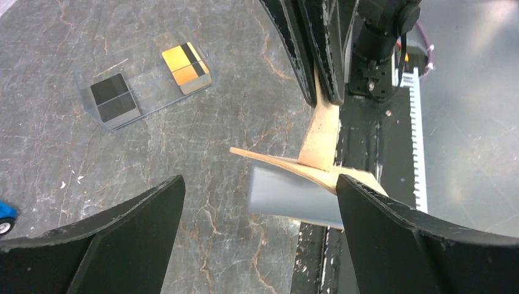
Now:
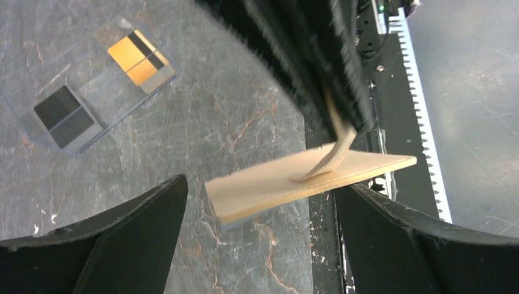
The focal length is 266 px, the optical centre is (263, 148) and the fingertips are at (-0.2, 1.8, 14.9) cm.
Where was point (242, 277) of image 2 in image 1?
[228, 266]
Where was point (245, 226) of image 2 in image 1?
[241, 222]
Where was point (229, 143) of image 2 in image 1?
[244, 148]
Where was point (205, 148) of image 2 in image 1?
[222, 149]
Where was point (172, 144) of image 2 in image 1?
[195, 140]
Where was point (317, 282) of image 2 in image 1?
[295, 288]
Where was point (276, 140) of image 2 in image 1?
[285, 155]
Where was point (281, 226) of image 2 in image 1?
[273, 229]
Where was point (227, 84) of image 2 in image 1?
[253, 100]
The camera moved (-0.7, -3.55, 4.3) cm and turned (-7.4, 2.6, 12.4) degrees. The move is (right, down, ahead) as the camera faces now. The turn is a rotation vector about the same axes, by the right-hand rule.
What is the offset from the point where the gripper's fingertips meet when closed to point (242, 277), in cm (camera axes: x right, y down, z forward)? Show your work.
Same point in image 1: (228, 266)
Lens distortion: small
With the camera's turn undone = (228, 266) rotated by (7.4, -2.6, -12.4) degrees = (239, 233)
Disparity in y = 233 - 277 = -44 px
Pixels from centre = 233 - 148 = 85 px
Depth = (focal length * move down - pixels from centre * move ahead) / disparity = (266 * (-3.55) - 85 * 4.3) / (-44) = (-944.3 - 365.5) / (-44) = -1309.8 / (-44) = 29.8 cm
Right of the camera: about -2.5 cm
Down from the camera: about 14.5 cm
From the fingertips = (right, down, depth) - fingertips = (-2.5, 14.5, 29.8) - (-0.2, 1.8, 14.9) = (-2.3, 12.7, 14.9) cm
Between the fingers? no
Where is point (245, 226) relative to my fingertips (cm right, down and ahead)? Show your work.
Same point in image 1: (241, 222)
Lens distortion: small
With the camera's turn undone = (241, 222) rotated by (7.4, -2.6, -12.4) degrees = (242, 191)
Disparity in y = 191 - 226 = -35 px
Pixels from centre = 191 - 148 = 43 px
Depth = (focal length * move down - pixels from centre * move ahead) / disparity = (266 * (-3.55) - 43 * 4.3) / (-35) = (-944.3 - 184.9) / (-35) = -1129.2 / (-35) = 32.3 cm
Right of the camera: about -2.3 cm
Down from the camera: about 9.6 cm
From the fingertips = (right, down, depth) - fingertips = (-2.3, 9.6, 32.3) - (-0.2, 1.8, 14.9) = (-2.1, 7.8, 17.4) cm
Between the fingers? no
